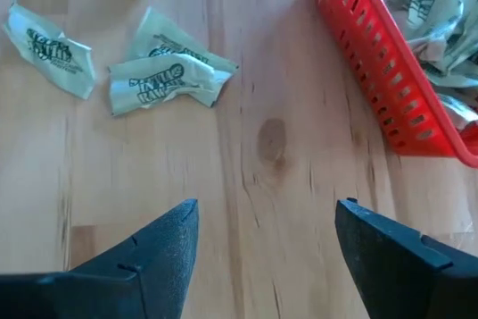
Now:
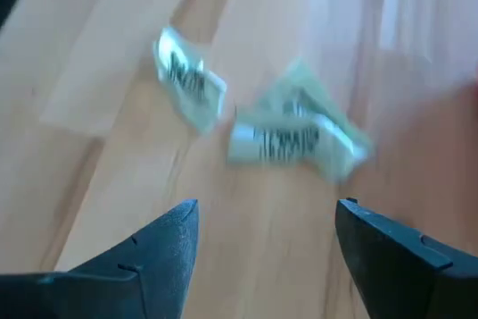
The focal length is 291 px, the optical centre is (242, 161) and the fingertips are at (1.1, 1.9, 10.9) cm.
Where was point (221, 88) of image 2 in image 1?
[88, 53]
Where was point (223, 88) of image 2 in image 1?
[89, 52]
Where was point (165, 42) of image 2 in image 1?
[17, 22]
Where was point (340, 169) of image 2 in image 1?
[212, 94]
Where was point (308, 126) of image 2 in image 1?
[174, 66]
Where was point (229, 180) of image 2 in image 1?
[119, 132]
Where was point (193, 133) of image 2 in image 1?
[76, 100]
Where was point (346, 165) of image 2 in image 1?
[215, 89]
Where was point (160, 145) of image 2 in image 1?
[46, 119]
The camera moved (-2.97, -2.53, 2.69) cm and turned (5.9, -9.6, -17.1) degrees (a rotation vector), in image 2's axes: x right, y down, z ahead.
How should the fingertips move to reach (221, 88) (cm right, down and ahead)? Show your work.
Same point in image 1: (88, 53)
Lens distortion: small
With the camera's turn undone = (88, 53) rotated by (-5.9, 9.6, 17.1) degrees = (179, 62)
Parallax in x = 179 − 221 = -42 px
Pixels from centre = 179 − 242 = -63 px
Depth = (focal length × move right − pixels from centre × move ahead) / parallax = (291 × (-2.97) − (-63) × 2.69) / (-42) = (-864.27 − (-169.47)) / (-42) = -694.8 / (-42) = 16.5 cm
Right of the camera = (x − centre x) × depth / focal length = (221 − 242) × 16.5 / 291 = -1.2 cm
Down from the camera = (y − centre y) × depth / focal length = (88 − 161) × 16.5 / 291 = -4.1 cm
Offset = (right, down, depth) − fingertips = (-1.2, -4.1, 16.5) − (1.1, 1.9, 10.9) = (-2.3, -6.0, 5.6) cm
If I closed now, would that point be between the fingertips? no
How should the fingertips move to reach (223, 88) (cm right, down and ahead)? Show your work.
Same point in image 1: (89, 52)
Lens distortion: small
With the camera's turn undone = (89, 52) rotated by (-5.9, 9.6, 17.1) degrees = (180, 61)
Parallax in x = 180 − 223 = -43 px
Pixels from centre = 180 − 242 = -62 px
Depth = (focal length × move right − pixels from centre × move ahead) / parallax = (291 × (-2.97) − (-62) × 2.69) / (-43) = (-864.27 − (-166.78)) / (-43) = -697.49 / (-43) = 16.2 cm
Right of the camera = (x − centre x) × depth / focal length = (223 − 242) × 16.2 / 291 = -1.1 cm
Down from the camera = (y − centre y) × depth / focal length = (88 − 161) × 16.2 / 291 = -4.1 cm
Offset = (right, down, depth) − fingertips = (-1.1, -4.1, 16.2) − (1.1, 1.9, 10.9) = (-2.2, -6.0, 5.3) cm
If I closed now, would that point be between the fingertips? no
